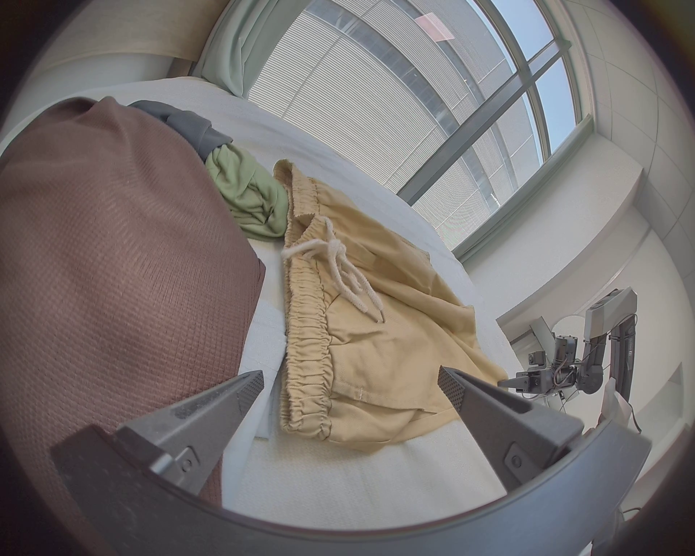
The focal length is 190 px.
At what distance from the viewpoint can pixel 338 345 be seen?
0.421ft

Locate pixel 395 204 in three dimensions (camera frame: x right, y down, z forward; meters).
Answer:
(0.239, -0.362, 0.874)

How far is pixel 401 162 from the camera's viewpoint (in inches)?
48.37

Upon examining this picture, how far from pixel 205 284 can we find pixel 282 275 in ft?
0.246

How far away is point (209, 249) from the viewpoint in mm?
103

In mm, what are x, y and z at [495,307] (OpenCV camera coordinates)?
(1503, 299, 1580)

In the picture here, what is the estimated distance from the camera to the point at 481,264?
1764 millimetres

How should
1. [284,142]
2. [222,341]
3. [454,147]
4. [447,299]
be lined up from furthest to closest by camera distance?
[454,147] > [284,142] > [447,299] > [222,341]

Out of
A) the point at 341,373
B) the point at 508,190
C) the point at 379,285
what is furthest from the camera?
the point at 508,190

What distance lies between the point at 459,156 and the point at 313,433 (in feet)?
5.467

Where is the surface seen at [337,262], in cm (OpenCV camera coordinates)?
(-0.8, -1.4, 17.4)

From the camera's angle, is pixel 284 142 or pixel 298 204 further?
pixel 284 142

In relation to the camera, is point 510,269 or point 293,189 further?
point 510,269

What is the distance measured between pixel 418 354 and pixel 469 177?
1751mm

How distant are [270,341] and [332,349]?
4.2cm

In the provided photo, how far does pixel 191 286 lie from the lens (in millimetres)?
79

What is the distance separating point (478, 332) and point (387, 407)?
48.0 cm

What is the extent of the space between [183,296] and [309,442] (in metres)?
0.108

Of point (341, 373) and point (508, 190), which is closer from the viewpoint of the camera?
point (341, 373)

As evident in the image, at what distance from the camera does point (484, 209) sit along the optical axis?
63.01 inches

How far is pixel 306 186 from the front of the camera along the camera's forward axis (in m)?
0.205

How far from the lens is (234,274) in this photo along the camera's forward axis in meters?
0.113

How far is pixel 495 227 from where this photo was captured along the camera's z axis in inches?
63.48
